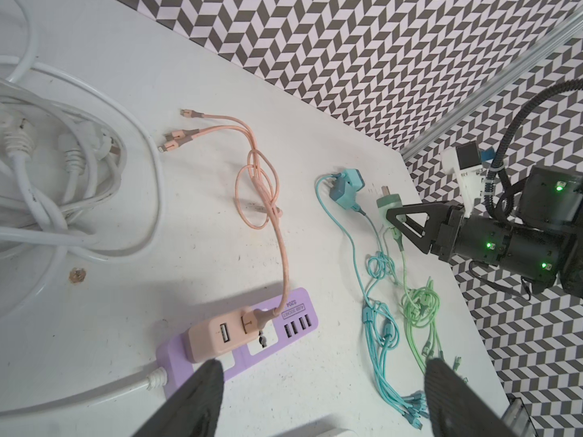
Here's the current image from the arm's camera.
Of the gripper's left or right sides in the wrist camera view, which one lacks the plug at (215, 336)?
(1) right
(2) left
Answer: (1) right
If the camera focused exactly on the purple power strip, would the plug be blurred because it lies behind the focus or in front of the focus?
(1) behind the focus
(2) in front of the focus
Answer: (2) in front of the focus
